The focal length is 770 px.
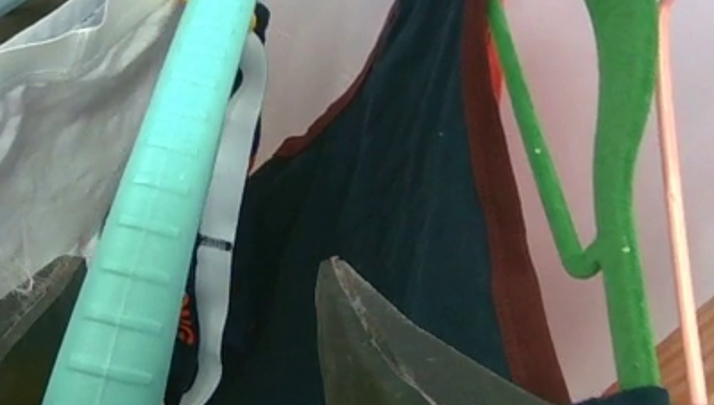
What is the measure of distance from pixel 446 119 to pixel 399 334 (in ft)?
0.767

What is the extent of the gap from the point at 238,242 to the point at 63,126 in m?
0.208

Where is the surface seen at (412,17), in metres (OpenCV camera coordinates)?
(0.026, -0.091, 0.386)

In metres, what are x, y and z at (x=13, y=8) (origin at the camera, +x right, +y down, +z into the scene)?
(-0.158, -0.090, 0.333)

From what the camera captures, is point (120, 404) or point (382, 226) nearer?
point (120, 404)

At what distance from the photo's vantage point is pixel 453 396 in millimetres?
84

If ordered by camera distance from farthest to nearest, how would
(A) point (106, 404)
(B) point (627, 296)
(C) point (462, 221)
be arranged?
(C) point (462, 221) > (B) point (627, 296) > (A) point (106, 404)

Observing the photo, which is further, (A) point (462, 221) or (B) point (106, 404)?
(A) point (462, 221)

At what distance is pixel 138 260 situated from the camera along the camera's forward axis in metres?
0.110

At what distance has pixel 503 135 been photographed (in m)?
0.310

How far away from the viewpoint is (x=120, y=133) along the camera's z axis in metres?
0.424

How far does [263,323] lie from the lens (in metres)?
0.550

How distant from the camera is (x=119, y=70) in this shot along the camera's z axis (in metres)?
0.381

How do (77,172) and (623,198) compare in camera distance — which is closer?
(623,198)

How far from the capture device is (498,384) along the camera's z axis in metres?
0.093

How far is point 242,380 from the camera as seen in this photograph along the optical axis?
54.3 cm

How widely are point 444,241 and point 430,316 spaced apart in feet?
0.100

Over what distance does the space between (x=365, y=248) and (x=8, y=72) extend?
0.202 metres

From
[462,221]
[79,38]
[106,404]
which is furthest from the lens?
[79,38]

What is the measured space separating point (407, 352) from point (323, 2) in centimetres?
49.3

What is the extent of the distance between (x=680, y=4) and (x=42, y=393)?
0.394 m

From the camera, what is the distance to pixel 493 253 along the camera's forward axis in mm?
297

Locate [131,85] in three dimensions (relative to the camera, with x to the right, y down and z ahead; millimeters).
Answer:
(-122, -63, 402)
